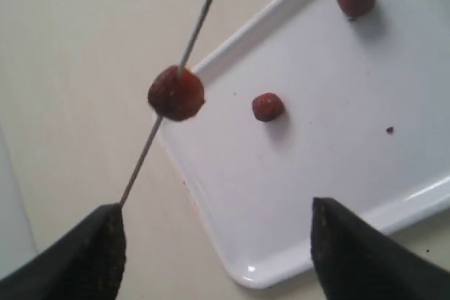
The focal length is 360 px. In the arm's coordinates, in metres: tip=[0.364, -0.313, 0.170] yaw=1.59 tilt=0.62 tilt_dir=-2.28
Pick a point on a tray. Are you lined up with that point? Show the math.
Tray: at (350, 80)
Where the gripper would land if it went straight down: (325, 179)
Error right in the picture ≈ 0.018 m
Error up in the picture ≈ 0.076 m
Picture right, in the arm's axes = (cos(yaw), sin(yaw)) = (cos(1.59), sin(1.59)) = (-0.019, 1.000)
Picture up, in the arm's axes = (-sin(yaw), cos(yaw)) = (-1.000, -0.019)
Move = error right * picture right + error up * picture up = 0.018 * (-0.019, 1.000) + 0.076 * (-1.000, -0.019) = (-0.076, 0.017) m
Goal = tip + move = (0.364, -0.313) + (-0.076, 0.017) = (0.288, -0.296) m
Distance to move = sqrt((-0.076)^2 + 0.017^2) = 0.078 m
Lined up (within 0.02 m)? 0.078 >= 0.02, so no
